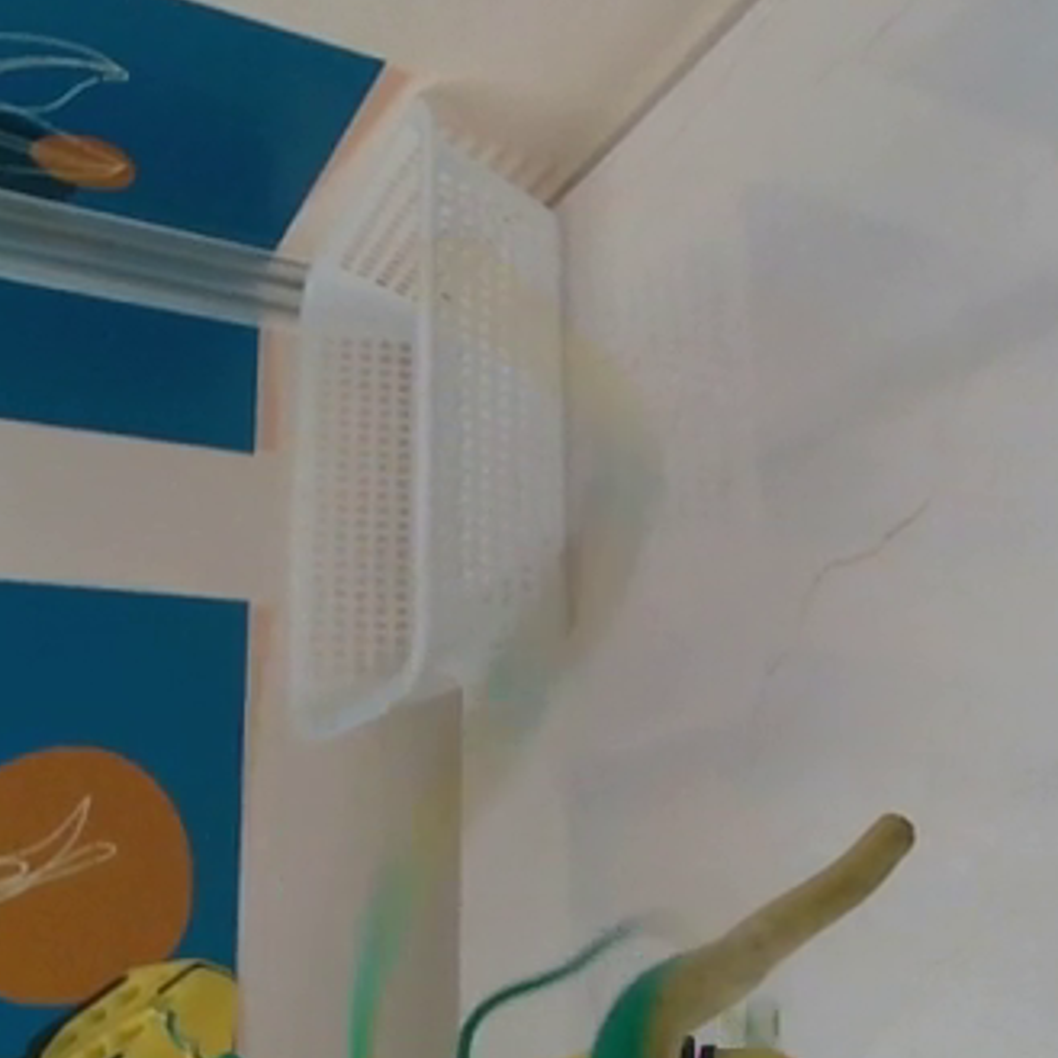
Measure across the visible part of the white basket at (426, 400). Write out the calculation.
Physical size ~ 31.8 cm
Edges: (424, 695), (437, 126)
Size in pixels = sqrt((437 - 424)**2 + (695 - 126)**2) = 569 px
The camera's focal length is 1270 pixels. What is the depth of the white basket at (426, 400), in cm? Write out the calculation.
Depth = focal length * physical size / size in pixels = 1270 * 31.8 / 569 = 71.0 cm
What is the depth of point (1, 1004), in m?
0.760
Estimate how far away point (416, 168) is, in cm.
76.4
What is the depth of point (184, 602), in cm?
86.1
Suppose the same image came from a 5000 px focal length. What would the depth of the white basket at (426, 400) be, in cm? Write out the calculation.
Depth = focal length * physical size / size in pixels = 5000 * 31.8 / 569 = 279.4 cm
